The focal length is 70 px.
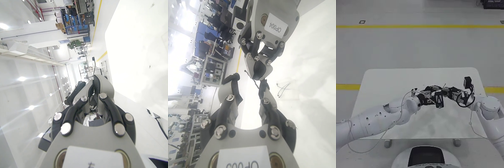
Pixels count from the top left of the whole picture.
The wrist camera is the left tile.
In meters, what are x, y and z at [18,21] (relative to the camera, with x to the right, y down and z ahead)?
(-3.847, -3.745, 4.514)

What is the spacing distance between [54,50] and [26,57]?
2.426 m

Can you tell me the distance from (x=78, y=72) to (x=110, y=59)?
6567mm

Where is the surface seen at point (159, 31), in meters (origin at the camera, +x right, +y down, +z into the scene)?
(0.242, -0.167, 0.182)

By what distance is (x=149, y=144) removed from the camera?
4.304 feet

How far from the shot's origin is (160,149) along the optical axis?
107.7 cm

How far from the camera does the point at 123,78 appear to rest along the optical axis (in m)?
0.473

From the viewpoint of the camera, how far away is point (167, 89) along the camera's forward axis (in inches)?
8.08

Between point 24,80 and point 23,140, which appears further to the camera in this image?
point 24,80

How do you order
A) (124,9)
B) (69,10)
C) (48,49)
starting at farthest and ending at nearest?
(48,49) > (69,10) > (124,9)

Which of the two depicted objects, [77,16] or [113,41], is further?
[77,16]

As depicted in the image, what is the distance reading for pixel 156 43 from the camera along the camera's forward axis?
0.202 meters

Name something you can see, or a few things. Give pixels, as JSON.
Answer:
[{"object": "zip tie", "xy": [93, 59]}]

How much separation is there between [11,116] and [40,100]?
1.556 meters

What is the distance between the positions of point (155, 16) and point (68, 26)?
16.576ft

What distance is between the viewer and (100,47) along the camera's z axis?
10.034 ft

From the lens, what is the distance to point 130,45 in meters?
0.323

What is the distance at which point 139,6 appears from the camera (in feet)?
0.738
